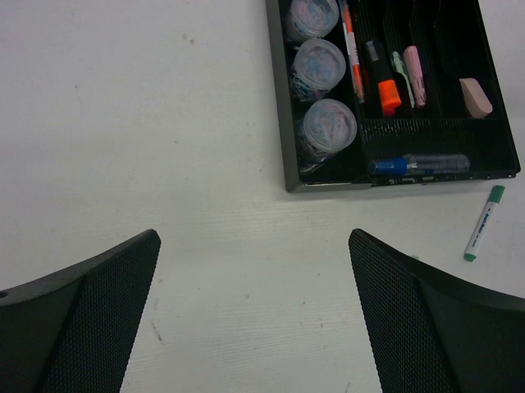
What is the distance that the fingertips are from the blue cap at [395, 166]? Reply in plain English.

I estimate 294 mm.

